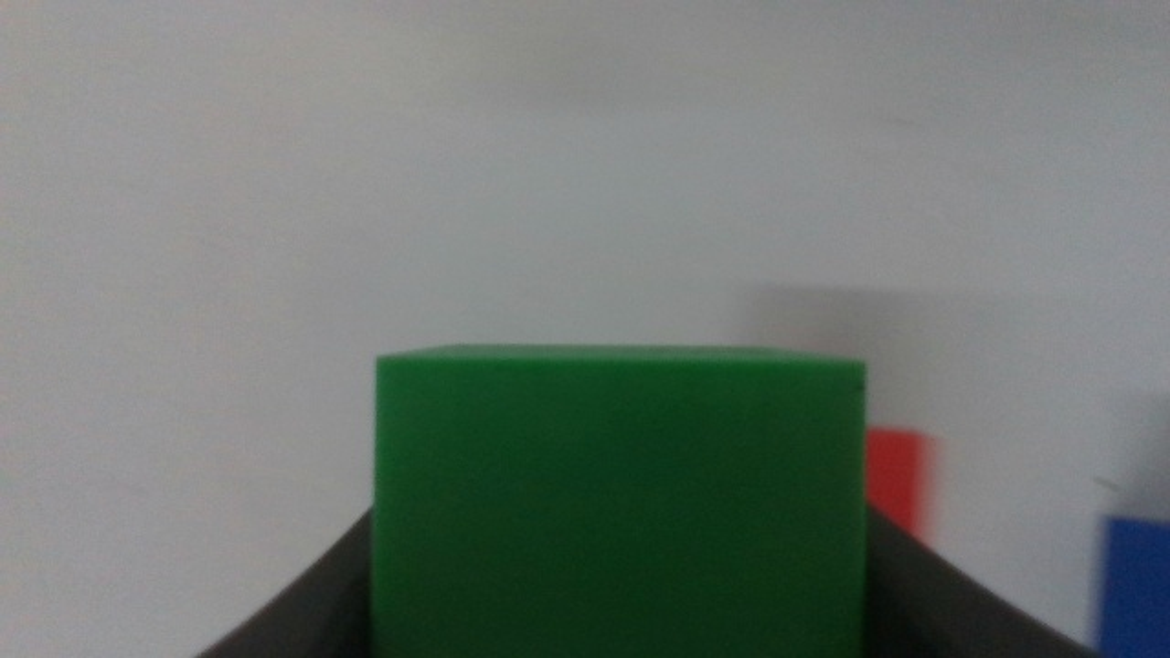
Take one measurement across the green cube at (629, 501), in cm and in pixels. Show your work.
True span ~ 5.5 cm
Opposite edges: (375, 501), (861, 501)
Span in the image = 861 - 375 = 486 px
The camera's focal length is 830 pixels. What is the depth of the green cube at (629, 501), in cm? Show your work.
Distance = focal length * true span / span in the image = 830 * 5.5 / 486 = 9.4 cm
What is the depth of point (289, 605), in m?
0.086
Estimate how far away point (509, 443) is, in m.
0.090
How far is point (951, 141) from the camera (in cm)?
31.3
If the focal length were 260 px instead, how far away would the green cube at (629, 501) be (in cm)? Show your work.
Distance = focal length * true span / span in the image = 260 * 5.5 / 486 = 2.9 cm
